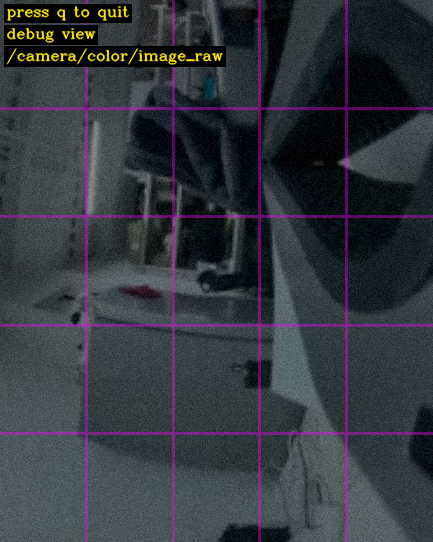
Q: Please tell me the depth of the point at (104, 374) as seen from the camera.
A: 0.90 metres.
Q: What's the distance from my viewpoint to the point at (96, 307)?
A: 0.87 metres.
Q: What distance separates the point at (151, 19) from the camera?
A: 2.87 metres.
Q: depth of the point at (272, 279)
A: 2.39 metres.
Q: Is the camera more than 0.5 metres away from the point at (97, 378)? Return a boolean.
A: True
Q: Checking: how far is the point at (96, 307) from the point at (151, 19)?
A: 4.62 metres.
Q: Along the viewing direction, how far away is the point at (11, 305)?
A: 1.44 metres.
